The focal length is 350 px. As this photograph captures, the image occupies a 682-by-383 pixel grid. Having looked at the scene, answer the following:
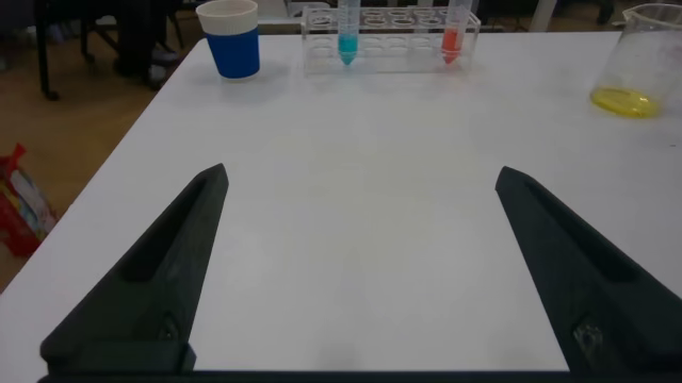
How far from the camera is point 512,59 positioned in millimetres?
536

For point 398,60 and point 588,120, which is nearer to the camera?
point 588,120

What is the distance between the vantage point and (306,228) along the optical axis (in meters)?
0.289

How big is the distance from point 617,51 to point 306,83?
1.222ft

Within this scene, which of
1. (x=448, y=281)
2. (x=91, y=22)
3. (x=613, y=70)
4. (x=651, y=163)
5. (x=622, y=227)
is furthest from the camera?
(x=91, y=22)

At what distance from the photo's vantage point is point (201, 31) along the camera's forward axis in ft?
8.812

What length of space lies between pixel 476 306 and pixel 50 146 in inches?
78.98

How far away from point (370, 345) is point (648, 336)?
0.169 metres

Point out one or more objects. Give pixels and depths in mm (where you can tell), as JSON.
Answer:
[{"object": "beaker", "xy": [634, 75]}, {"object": "cup", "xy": [232, 37], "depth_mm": 431}, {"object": "rack", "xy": [389, 53], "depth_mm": 524}]

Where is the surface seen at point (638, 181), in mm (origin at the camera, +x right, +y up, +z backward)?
(293, 9, -329)

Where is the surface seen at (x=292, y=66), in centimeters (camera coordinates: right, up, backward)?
(-6.4, 18.6, -51.5)

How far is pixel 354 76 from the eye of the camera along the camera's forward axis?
0.491 m

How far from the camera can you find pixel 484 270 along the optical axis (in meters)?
0.258

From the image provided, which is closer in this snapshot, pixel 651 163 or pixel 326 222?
pixel 326 222

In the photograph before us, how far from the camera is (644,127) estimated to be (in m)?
0.396

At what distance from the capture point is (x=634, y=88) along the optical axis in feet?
1.264

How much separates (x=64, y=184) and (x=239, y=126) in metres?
1.431

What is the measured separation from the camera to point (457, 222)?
293 millimetres
